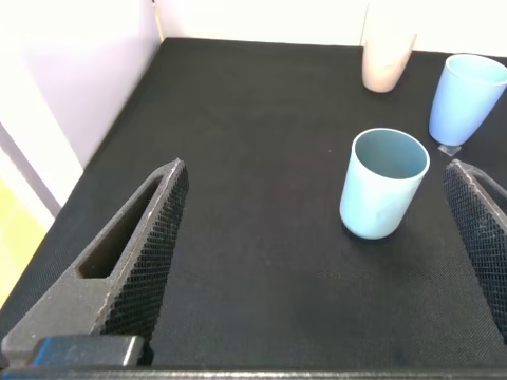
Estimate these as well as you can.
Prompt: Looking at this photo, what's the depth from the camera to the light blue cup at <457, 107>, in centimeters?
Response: 42.3cm or so.

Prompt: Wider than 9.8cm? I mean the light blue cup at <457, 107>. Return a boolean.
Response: False

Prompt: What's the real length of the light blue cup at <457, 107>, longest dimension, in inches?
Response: That's around 4.6in.

